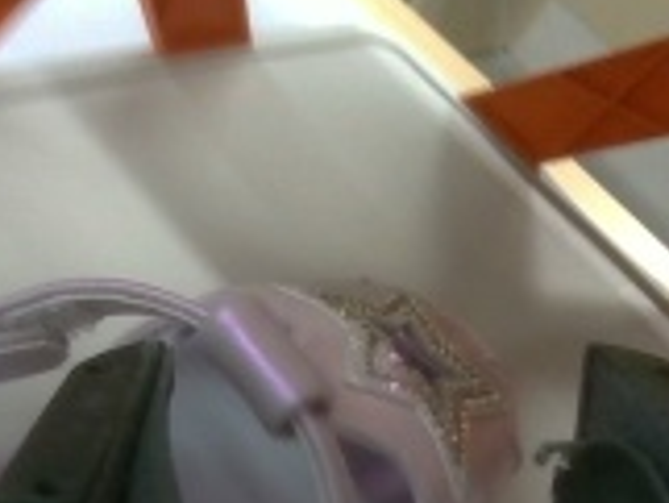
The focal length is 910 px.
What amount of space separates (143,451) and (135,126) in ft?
0.589

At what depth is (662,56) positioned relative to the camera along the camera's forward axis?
0.296 metres

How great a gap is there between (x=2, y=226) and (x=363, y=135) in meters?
0.133

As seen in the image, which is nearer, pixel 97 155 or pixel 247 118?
pixel 97 155

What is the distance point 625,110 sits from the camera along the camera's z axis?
30.9cm

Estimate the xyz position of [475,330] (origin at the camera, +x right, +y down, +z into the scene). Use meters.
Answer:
(0.040, 0.023, 0.257)

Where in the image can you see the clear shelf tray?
[35, 205]

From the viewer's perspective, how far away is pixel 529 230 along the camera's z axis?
1.012 ft

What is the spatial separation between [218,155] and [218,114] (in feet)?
0.063

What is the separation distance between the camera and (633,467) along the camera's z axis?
8.7 centimetres

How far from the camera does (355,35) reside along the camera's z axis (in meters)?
0.344

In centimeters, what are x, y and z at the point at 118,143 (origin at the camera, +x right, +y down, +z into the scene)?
(-5.7, -2.8, 24.0)

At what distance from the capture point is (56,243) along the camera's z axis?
207 millimetres

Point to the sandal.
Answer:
[326, 413]

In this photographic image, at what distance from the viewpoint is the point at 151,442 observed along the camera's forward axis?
0.084m

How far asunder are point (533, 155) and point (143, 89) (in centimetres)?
14.6

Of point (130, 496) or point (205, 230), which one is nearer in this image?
point (130, 496)

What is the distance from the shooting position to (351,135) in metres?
0.297
